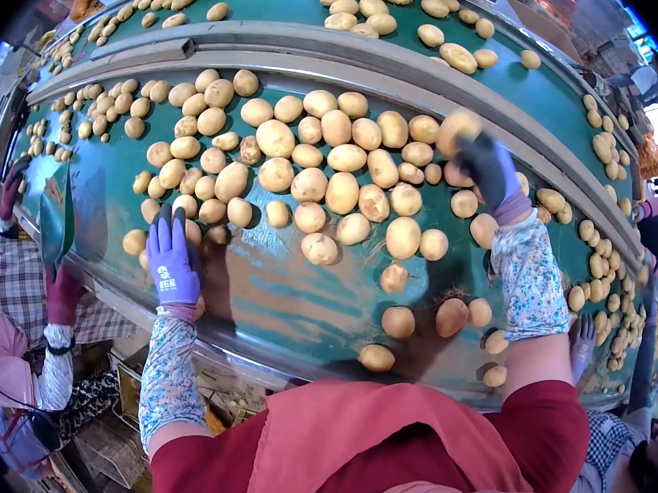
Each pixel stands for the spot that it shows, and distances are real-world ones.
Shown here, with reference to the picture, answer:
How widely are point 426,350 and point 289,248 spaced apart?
31.3 cm

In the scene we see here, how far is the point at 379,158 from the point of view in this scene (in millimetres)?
394

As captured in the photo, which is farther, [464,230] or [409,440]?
[464,230]

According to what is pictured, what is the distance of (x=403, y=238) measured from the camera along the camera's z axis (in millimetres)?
384

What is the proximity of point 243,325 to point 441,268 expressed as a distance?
14.56 inches

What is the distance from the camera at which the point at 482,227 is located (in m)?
0.387

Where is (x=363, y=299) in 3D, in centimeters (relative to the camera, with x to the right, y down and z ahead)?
(5.9, 8.9, 42.6)

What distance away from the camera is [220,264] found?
431mm

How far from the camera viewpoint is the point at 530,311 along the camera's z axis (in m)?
0.234

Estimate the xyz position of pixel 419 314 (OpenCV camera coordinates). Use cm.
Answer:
(16.5, 12.3, 43.1)

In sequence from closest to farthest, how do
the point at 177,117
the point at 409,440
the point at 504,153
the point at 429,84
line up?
the point at 409,440 < the point at 504,153 < the point at 429,84 < the point at 177,117

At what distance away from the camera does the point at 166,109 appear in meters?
0.443

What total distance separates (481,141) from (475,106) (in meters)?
0.163

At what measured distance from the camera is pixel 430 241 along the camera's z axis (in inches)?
15.32

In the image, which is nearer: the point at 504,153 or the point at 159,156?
the point at 504,153

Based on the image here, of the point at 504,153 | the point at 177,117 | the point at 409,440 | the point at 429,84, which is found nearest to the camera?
the point at 409,440

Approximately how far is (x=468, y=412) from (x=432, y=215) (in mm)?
324

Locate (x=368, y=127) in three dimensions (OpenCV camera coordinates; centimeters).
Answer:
(6.4, -19.1, 37.4)

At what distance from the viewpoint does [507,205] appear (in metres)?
0.261

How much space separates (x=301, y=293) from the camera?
42.7 centimetres

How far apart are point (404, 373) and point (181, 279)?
411 millimetres

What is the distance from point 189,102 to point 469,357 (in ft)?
2.508
